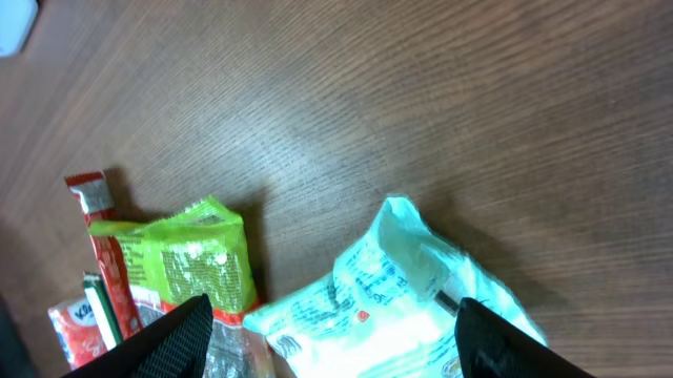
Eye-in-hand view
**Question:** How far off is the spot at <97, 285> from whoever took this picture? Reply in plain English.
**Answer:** I'd estimate 26.6 cm.

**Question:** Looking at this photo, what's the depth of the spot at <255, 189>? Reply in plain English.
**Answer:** 20.3 cm from the camera.

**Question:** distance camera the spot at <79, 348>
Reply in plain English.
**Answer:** Maybe 27.4 cm.

